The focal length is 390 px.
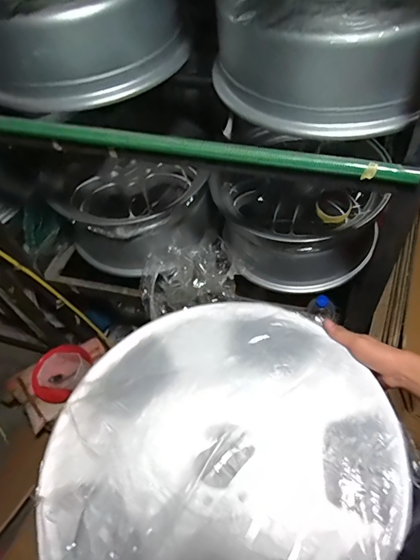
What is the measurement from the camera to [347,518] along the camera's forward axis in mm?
463

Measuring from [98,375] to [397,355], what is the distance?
448mm

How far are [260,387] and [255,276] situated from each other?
0.566 metres

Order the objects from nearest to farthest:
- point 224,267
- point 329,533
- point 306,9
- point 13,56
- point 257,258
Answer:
point 329,533, point 306,9, point 13,56, point 257,258, point 224,267

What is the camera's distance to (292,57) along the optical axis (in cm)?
57.3

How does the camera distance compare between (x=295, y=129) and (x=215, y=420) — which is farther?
(x=295, y=129)

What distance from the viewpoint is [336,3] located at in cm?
50.4

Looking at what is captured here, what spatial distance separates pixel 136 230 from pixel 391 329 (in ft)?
2.257

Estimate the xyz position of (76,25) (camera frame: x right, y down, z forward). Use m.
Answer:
(-0.213, -0.415, 0.740)

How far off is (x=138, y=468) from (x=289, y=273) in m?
0.682

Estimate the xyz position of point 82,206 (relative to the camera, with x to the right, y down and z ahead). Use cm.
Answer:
(-33.6, -18.9, 116.6)

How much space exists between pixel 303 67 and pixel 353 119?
0.108 meters

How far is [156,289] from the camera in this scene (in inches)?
45.04

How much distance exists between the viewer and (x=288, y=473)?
506 mm

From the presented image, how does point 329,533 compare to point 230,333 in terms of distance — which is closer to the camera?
point 329,533

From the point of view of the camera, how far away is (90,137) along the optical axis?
70.6 cm

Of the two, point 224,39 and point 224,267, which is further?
point 224,267

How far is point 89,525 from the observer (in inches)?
19.27

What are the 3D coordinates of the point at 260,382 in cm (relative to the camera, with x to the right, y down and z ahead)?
(7.8, 15.6, 56.4)

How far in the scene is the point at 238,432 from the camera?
537mm

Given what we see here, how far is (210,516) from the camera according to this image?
48.1cm

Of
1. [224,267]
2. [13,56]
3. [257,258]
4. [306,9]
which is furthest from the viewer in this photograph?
[224,267]

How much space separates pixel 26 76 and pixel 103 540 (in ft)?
2.503
